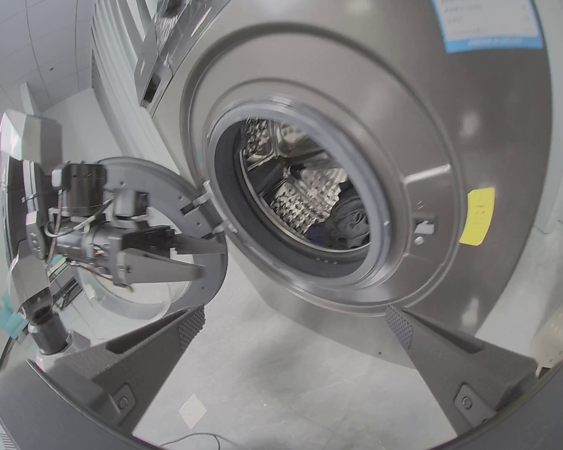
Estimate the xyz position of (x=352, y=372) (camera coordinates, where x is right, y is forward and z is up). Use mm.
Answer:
(183, 433, -400)

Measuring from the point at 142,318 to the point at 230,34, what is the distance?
59.0 cm

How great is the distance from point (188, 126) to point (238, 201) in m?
0.182

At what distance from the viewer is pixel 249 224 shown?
1.392ft

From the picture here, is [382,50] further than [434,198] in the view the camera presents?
No

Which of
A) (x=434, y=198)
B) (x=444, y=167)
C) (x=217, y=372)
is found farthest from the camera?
(x=217, y=372)

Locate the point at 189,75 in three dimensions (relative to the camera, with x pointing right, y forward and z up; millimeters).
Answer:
(-128, 206, 199)

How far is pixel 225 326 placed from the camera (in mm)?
724

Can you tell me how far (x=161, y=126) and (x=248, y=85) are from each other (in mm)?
289

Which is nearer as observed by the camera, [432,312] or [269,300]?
[432,312]

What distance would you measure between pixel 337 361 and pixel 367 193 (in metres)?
0.521

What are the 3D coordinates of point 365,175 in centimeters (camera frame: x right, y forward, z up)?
(7.6, 16.3, 4.4)

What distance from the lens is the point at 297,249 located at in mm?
432

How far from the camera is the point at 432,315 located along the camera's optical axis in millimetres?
213

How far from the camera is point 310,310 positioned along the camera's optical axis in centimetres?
46.1

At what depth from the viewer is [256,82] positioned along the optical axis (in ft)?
0.563

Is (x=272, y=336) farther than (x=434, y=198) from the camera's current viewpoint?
Yes

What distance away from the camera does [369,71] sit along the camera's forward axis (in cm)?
10.5

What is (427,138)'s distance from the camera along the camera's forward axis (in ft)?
0.363

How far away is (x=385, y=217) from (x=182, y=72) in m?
0.318

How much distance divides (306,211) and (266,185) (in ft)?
0.503

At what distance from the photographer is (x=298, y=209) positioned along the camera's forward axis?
2.017ft

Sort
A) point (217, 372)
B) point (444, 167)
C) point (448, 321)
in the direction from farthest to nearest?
1. point (217, 372)
2. point (448, 321)
3. point (444, 167)
